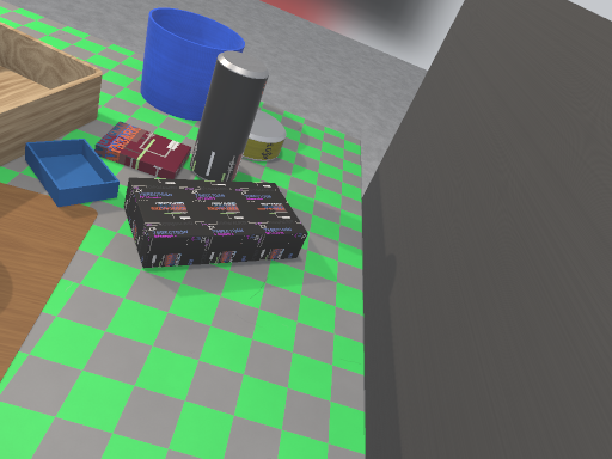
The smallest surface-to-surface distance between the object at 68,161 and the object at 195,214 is 14mm.
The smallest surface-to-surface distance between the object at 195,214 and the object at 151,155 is 42mm.
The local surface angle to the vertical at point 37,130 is 0°.
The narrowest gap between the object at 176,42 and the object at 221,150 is 87mm.
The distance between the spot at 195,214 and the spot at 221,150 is 108mm.
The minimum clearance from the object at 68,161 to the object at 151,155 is 11mm.
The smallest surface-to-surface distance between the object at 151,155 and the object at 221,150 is 5mm.
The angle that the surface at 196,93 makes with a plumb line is 3°.
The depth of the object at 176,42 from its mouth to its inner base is 98mm.
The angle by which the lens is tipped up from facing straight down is 56°.
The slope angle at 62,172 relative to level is 0°.
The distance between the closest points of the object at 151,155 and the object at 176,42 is 82mm.
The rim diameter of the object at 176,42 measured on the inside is 116mm.
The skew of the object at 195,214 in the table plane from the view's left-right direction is 27°.
